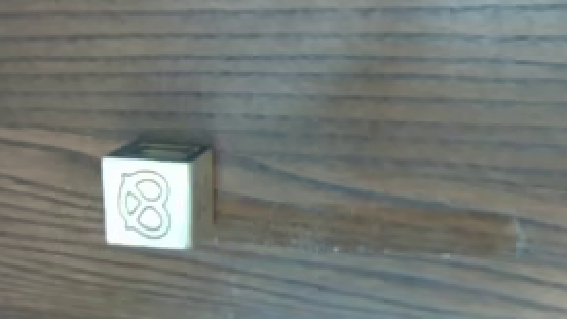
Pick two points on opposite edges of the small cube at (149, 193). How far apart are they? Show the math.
Actual span ≈ 3.6 cm
Endpoints: (103, 193), (212, 193)
Span in pixels = 212 − 103 = 109 px
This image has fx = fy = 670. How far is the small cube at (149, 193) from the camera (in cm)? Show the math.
Distance from the camera = focal length × actual span / span in pixels = 670 × 3.6 / 109 = 22.1 cm
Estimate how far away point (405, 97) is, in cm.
24.1
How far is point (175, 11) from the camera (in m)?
0.234
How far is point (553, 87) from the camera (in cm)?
23.9
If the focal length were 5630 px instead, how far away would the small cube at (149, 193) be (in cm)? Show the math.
Distance from the camera = focal length × actual span / span in pixels = 5630 × 3.6 / 109 = 185.9 cm
